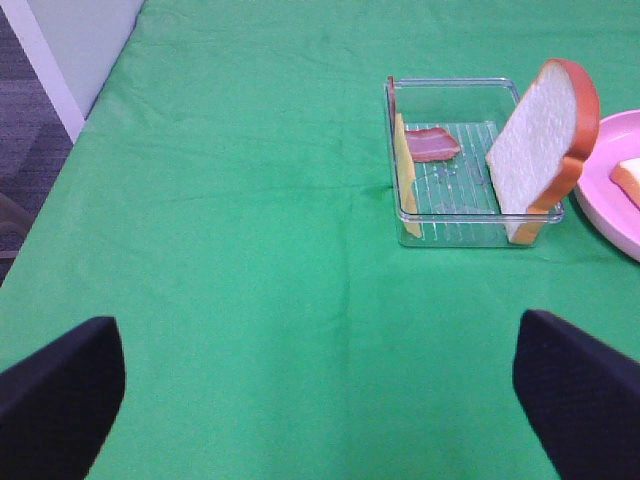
Operator: The spot at pixel (621, 315) is how far from the camera?
A) 39.4 cm
B) 131.9 cm
C) 72.1 cm
Robot: A) 39.4 cm
Operator: Please tell me the depth of the spot at pixel (571, 346) as seen from the camera.
A) 9.9 cm
B) 4.9 cm
Robot: A) 9.9 cm
Operator: So how far away from us is the spot at pixel (478, 434) in this picture?
A) 33.9 cm
B) 70.0 cm
Robot: A) 33.9 cm
Operator: I'd like the distance from the camera to the spot at pixel (580, 372).
A) 9.6 cm
B) 4.8 cm
Robot: A) 9.6 cm
Operator: What's the z-distance of the spot at pixel (487, 148) from the camera?
A) 99.2 cm
B) 14.3 cm
C) 27.3 cm
D) 52.0 cm
Robot: D) 52.0 cm
